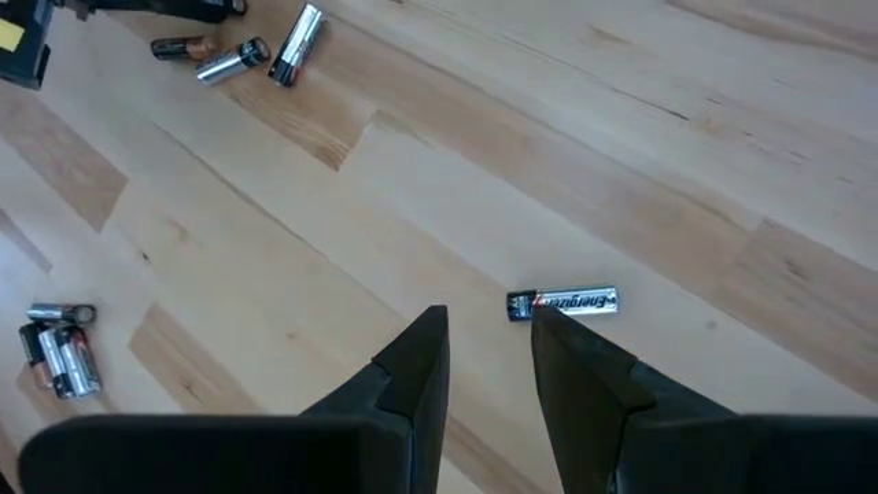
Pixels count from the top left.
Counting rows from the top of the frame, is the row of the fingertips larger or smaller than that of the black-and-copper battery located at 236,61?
Larger
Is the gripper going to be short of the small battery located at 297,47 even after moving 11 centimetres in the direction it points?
Yep
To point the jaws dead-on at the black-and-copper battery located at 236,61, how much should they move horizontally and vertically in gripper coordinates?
Left: 14 centimetres, up: 7 centimetres
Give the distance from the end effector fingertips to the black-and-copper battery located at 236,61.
Approx. 26 centimetres
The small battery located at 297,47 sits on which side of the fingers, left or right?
Left
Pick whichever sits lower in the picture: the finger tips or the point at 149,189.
The finger tips
